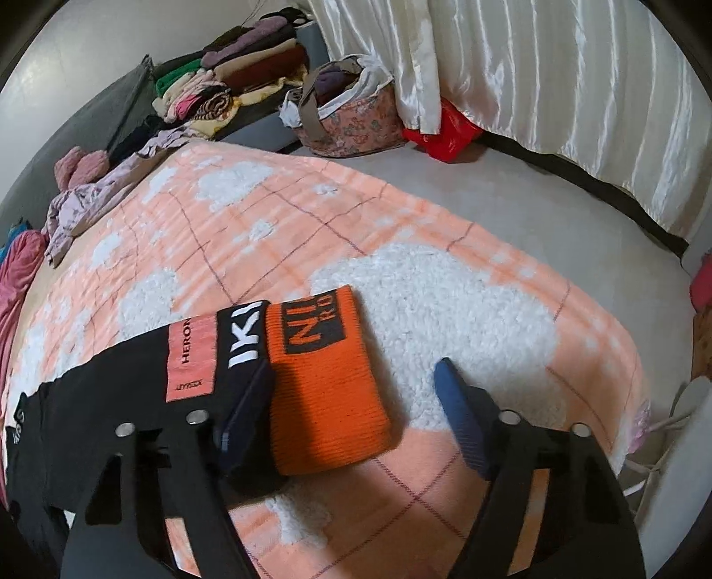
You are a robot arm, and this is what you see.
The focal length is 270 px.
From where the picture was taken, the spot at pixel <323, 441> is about 9cm away.
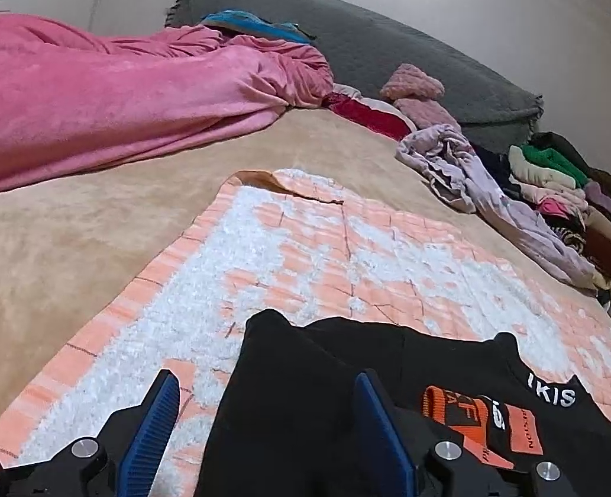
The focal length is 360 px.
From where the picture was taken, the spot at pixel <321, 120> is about 121cm away.
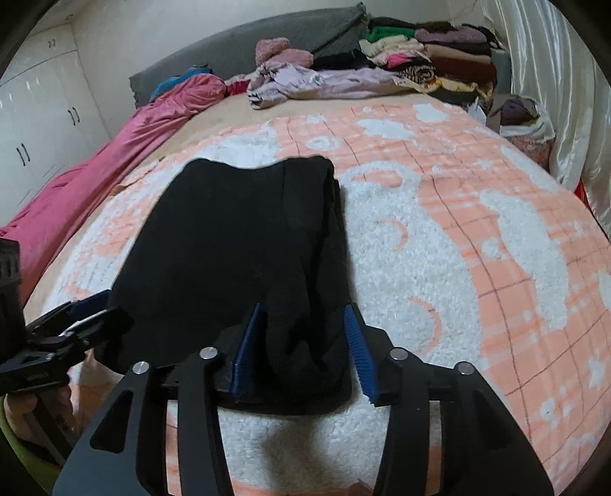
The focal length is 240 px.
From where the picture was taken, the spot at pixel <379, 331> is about 9cm away.
